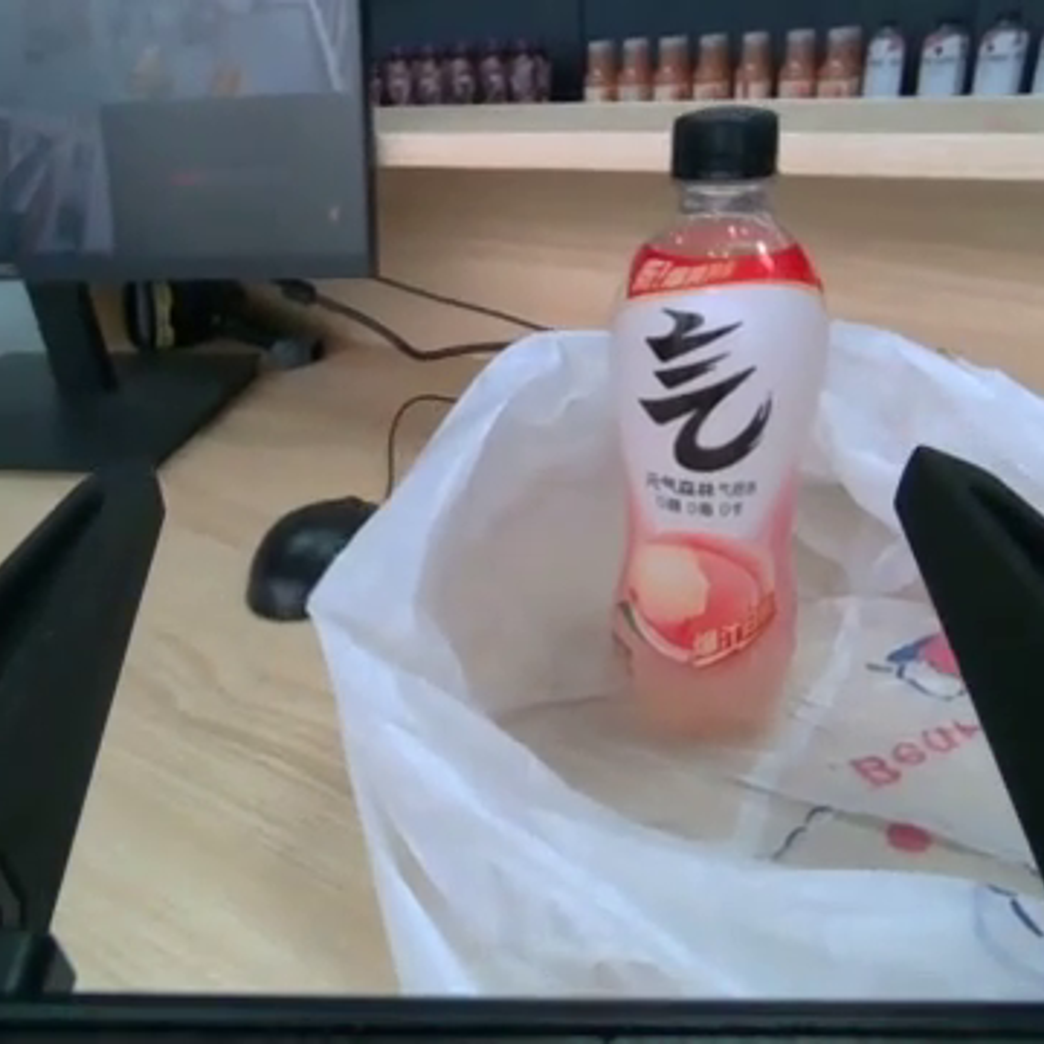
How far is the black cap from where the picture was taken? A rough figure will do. Around 26 cm.
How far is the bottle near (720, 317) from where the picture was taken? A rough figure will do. Around 27 cm.
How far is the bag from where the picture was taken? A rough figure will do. Around 24 cm.
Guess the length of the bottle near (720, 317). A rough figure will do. Around 21 cm.
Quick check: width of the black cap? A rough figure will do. Around 2 cm.
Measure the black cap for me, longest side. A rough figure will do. Around 3 cm.
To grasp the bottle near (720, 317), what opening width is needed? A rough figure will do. Around 6 cm.
